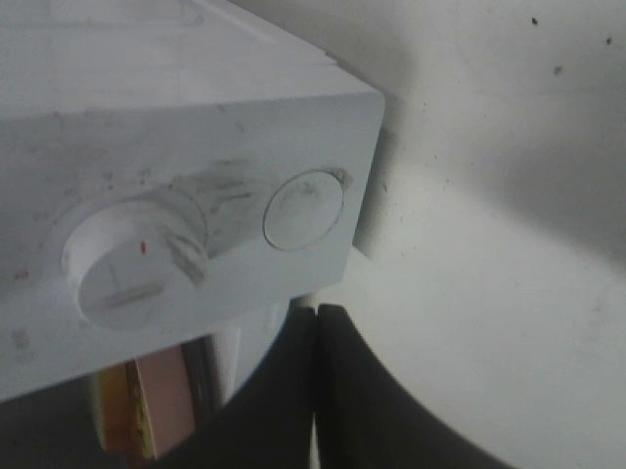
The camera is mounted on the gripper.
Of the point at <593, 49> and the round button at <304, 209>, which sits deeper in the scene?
The round button at <304, 209>
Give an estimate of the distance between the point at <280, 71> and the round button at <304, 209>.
Approximately 49 mm
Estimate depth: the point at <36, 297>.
Approximately 138 mm
